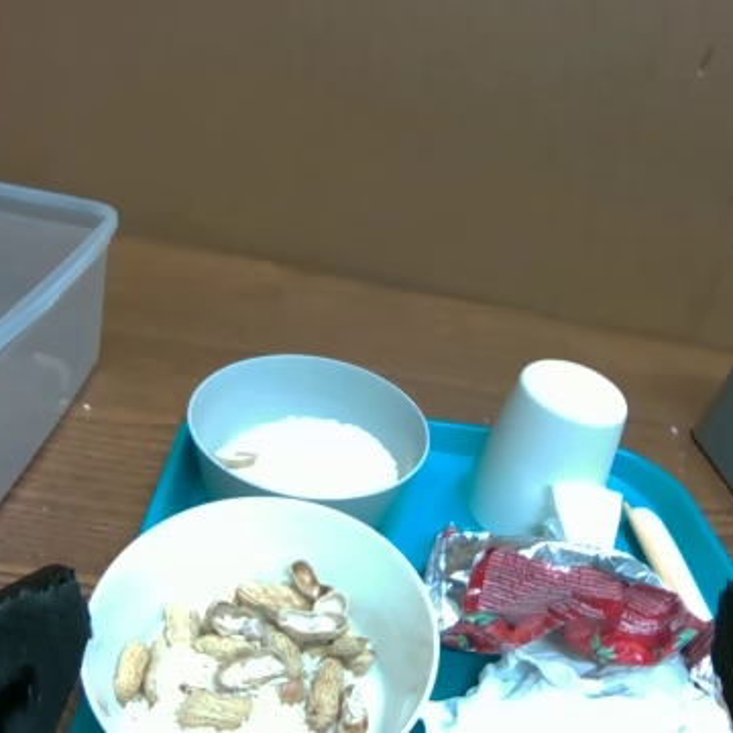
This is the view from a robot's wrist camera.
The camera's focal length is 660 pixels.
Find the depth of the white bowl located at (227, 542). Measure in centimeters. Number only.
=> 26.7
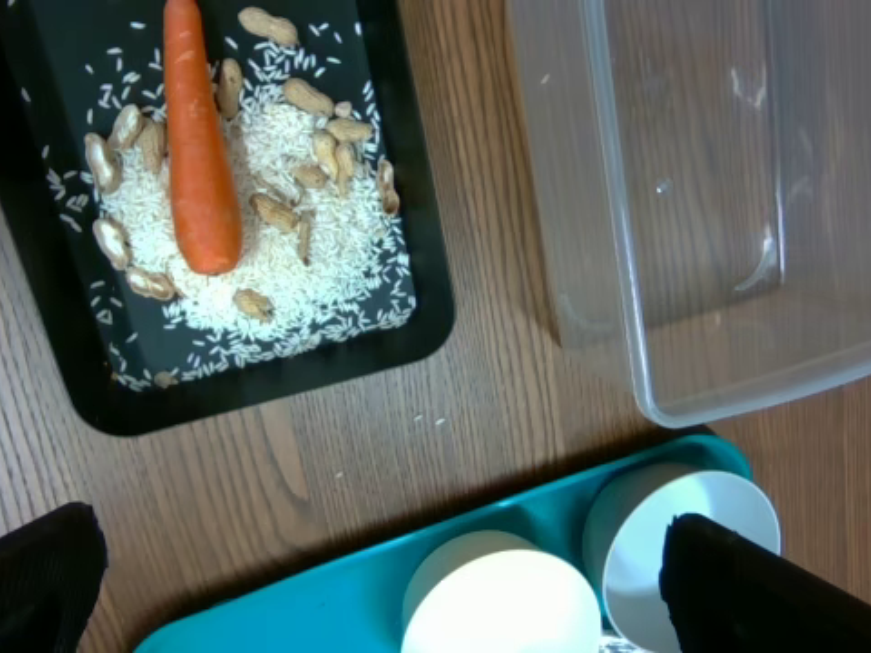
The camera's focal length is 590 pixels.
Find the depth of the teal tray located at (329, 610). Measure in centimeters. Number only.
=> 35.4
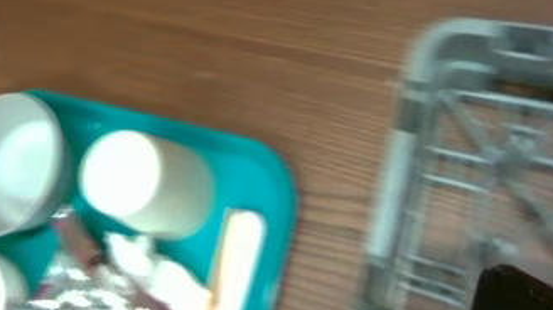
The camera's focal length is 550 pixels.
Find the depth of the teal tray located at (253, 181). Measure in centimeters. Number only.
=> 41.2
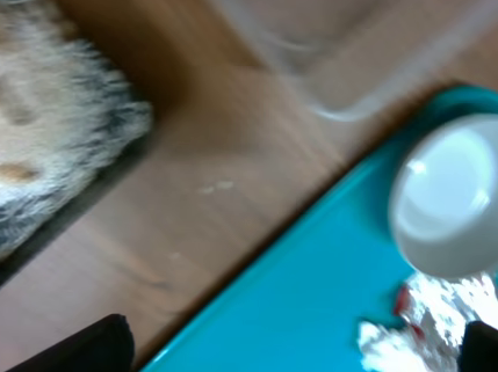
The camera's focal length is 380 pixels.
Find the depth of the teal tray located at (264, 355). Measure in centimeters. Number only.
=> 32.2
